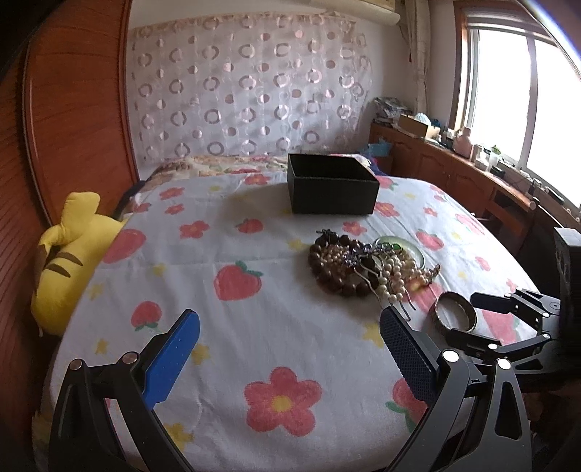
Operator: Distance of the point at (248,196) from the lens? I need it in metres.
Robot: It's 0.365 m away.
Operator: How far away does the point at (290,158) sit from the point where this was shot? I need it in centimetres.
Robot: Roughly 38.1 cm.
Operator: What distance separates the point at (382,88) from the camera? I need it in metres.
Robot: Roughly 1.749 m.
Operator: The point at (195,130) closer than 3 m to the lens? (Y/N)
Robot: Y
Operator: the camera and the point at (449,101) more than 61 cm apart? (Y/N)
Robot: Y
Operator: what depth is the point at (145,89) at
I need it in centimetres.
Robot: The depth is 131.4 cm.
